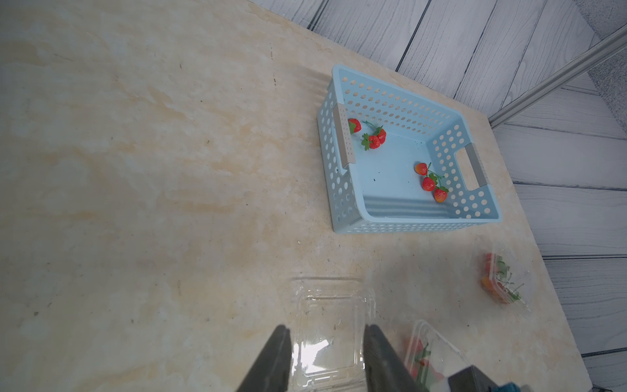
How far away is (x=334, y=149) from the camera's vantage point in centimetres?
28.7

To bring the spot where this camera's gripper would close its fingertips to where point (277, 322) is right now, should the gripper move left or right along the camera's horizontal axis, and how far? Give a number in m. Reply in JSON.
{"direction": "left", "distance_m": 0.044}

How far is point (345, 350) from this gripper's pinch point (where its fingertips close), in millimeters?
197

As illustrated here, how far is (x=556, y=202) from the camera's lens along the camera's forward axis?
582 mm

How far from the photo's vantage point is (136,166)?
8.78 inches

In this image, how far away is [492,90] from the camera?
0.63 meters

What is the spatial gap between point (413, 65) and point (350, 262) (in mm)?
489

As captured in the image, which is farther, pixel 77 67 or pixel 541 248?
pixel 541 248

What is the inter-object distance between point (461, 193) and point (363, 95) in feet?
0.80

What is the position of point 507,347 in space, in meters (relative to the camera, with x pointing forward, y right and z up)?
(0.388, 0.335, -0.238)

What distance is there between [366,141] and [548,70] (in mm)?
637

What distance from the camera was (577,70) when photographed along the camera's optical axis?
0.56 metres

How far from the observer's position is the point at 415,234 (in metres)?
0.37

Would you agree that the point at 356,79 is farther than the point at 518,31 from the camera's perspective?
No

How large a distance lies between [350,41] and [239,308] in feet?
1.67

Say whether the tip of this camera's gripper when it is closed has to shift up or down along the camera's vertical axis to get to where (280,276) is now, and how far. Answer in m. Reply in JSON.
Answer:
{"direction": "down", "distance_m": 0.027}

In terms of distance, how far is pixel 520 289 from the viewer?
39.6 cm

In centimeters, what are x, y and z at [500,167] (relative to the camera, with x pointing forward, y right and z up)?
(61.0, 50.5, 9.5)

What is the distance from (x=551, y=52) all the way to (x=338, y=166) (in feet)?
2.30

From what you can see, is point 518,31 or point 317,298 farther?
point 518,31

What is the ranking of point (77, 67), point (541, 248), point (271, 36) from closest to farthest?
point (77, 67) < point (271, 36) < point (541, 248)

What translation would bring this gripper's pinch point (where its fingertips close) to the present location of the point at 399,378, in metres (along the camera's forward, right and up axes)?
(-0.031, 0.023, 0.003)

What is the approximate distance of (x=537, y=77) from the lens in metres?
0.61

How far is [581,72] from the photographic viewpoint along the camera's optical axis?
0.56 metres

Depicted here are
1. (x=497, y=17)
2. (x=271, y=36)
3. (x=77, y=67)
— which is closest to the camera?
(x=77, y=67)

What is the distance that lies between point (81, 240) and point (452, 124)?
0.55 metres

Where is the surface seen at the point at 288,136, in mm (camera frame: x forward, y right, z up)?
(321, -45, 92)
